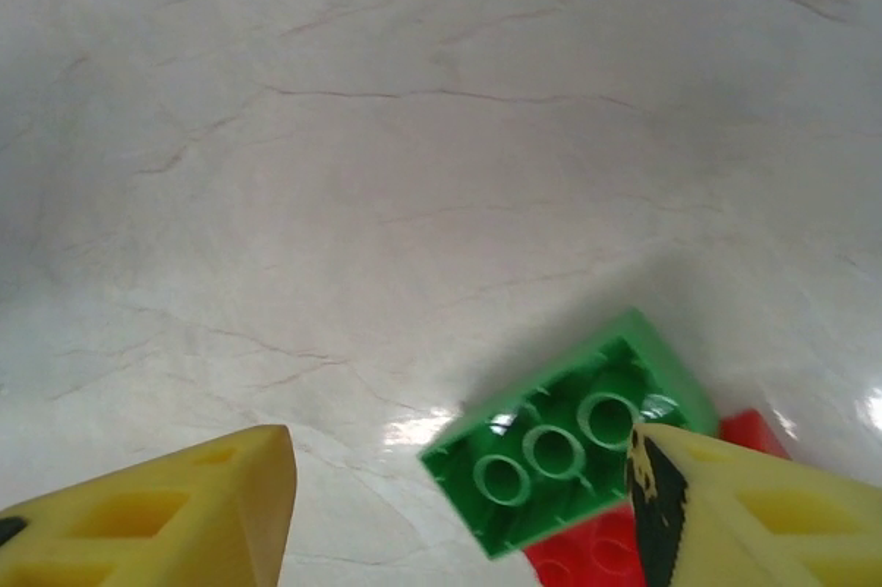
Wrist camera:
A curtain is raised over the photo from its bottom edge. Which of the green brick near [567, 450] or the red brick near [604, 555] gets covered first?
the red brick

Where should a robot be, right or left of the red brick near [604, 555], to push it away from the side edge of the picture it's nearest?
right

